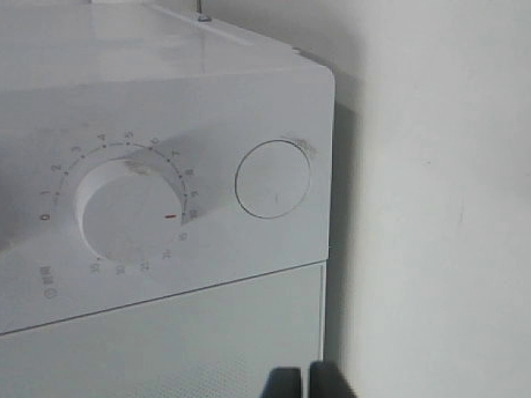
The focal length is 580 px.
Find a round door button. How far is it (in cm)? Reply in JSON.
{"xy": [272, 178], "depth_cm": 24.7}
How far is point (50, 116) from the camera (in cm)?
20.0
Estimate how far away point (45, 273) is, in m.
0.221
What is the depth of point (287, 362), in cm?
29.4
